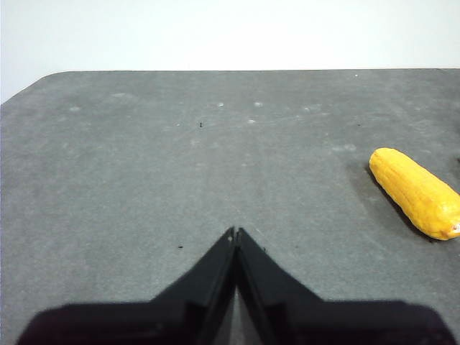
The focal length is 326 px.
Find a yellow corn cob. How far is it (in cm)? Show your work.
Pixel: (416, 191)
Opposite edges: (402, 210), (432, 174)
Span in pixels = sqrt((432 - 402)^2 + (210 - 174)^2) = 47 px
True span: about 4.4 cm
Distance = focal length * true span / span in pixels = 326 * 4.4 / 47 = 30.5 cm
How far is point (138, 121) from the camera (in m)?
0.489
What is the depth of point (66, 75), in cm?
67.8
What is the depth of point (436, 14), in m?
0.651
